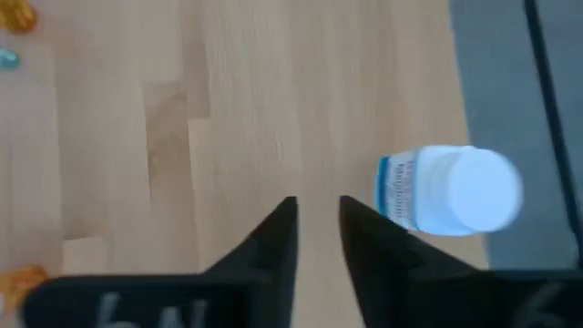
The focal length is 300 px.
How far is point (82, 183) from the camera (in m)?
0.324
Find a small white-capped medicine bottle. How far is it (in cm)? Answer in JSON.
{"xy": [448, 187], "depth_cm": 13.6}
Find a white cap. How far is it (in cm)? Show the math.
Pixel: (483, 188)
Edge pixels: (465, 225), (500, 155)
Size in the image = sqrt((500 - 465)**2 + (225 - 155)**2) = 78 px
Real size ~ 3.8 cm
Distance from the camera = focal length * real size / size in the image = 300 * 3.8 / 78 = 14.6 cm
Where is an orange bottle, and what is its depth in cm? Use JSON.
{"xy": [19, 18], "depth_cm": 31.6}
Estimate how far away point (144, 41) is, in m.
0.348
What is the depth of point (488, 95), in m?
1.316
